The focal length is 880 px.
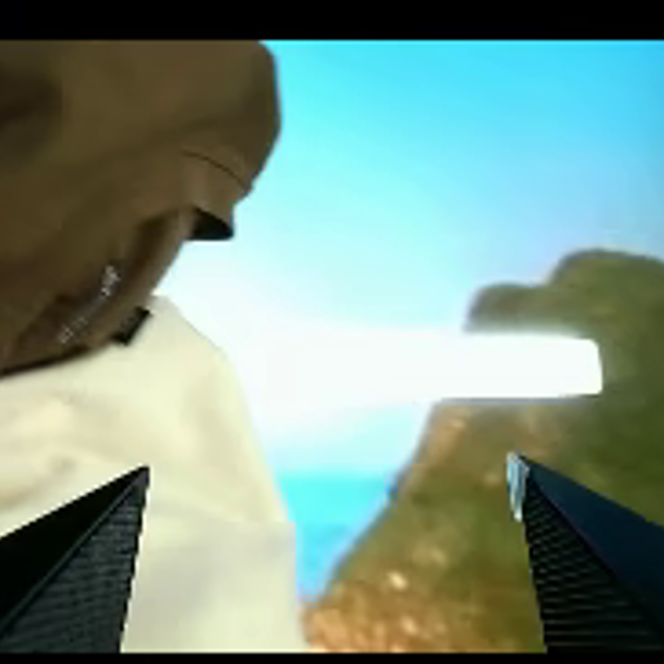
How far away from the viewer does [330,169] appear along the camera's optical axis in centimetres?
44.8

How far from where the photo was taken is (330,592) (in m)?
0.404

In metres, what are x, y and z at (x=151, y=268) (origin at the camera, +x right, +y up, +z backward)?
(-0.086, 0.030, -0.416)

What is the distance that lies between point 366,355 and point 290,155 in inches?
4.27

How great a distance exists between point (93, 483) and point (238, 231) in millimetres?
138

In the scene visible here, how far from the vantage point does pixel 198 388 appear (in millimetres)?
416

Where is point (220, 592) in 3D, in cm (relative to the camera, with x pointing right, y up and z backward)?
(-5.1, -11.9, -39.4)

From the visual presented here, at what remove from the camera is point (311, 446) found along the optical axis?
16.37 inches

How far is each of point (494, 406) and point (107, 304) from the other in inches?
7.76

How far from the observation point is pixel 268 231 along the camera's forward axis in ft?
1.421

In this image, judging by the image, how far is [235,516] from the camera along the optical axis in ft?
1.340

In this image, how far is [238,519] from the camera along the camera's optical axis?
1.340 feet

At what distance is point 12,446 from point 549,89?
339 mm

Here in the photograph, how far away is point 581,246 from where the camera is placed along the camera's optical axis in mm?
479

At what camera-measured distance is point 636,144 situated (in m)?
0.502

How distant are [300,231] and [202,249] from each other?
0.165 feet

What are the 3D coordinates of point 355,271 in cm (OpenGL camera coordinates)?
(1.2, 3.0, -44.0)

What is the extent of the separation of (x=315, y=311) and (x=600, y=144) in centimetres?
19.6
